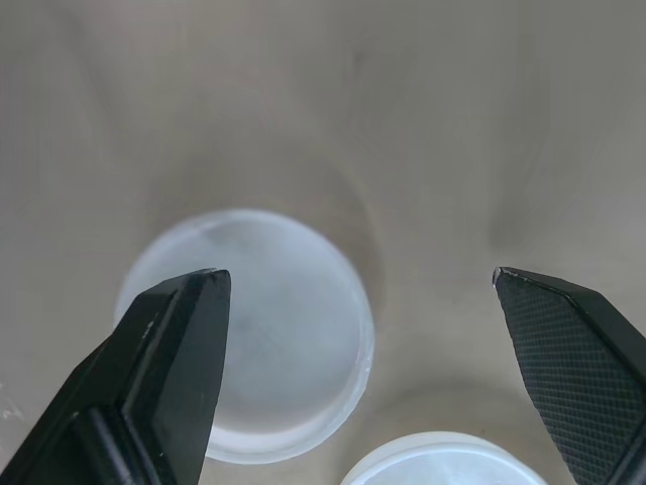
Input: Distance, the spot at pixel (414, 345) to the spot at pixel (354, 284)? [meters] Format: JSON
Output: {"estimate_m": 0.023}
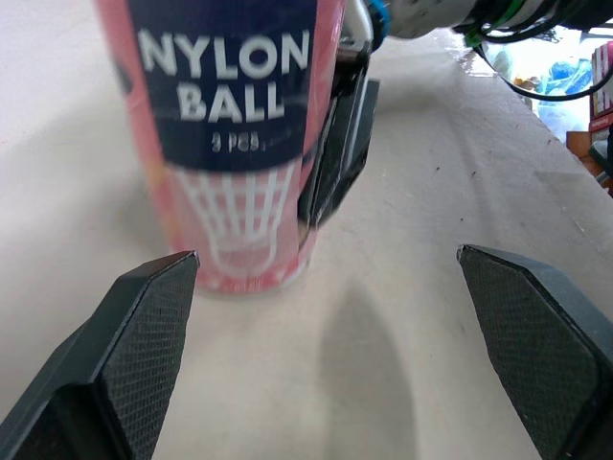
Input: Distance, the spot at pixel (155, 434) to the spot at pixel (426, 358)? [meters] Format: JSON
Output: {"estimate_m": 0.080}
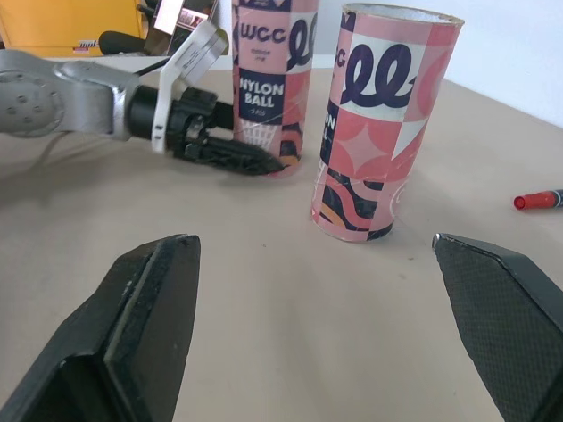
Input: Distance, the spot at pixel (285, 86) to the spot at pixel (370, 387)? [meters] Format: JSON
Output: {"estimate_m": 0.213}
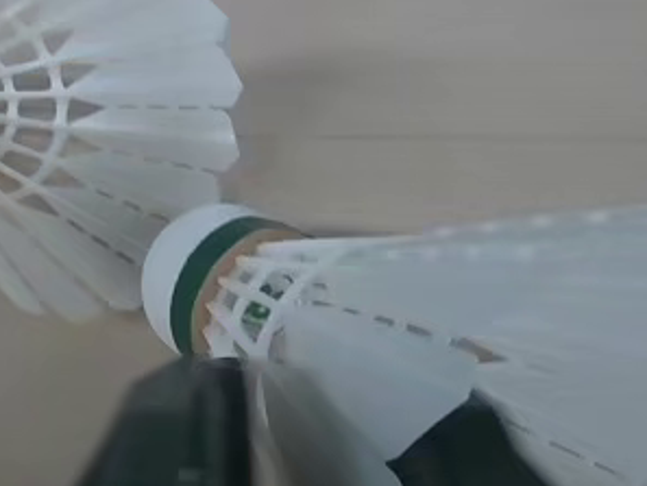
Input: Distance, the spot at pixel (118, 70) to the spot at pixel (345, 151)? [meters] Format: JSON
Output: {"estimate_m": 0.052}
